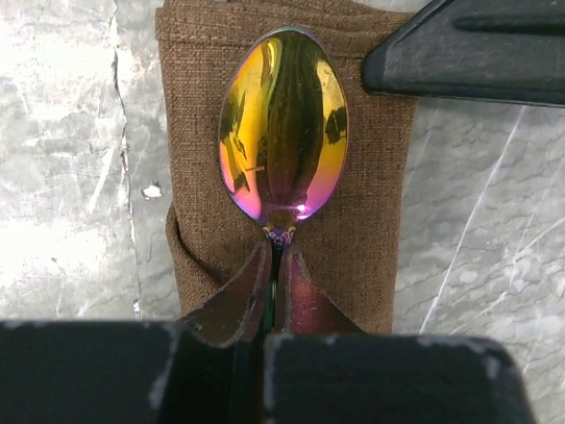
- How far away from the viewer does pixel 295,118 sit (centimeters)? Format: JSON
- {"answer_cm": 12.3}
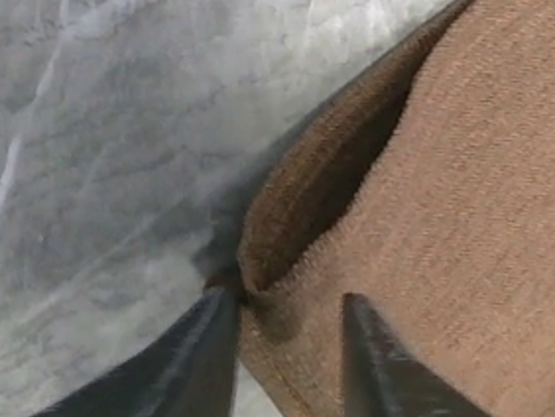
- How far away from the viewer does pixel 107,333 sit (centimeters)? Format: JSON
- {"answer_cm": 17.1}
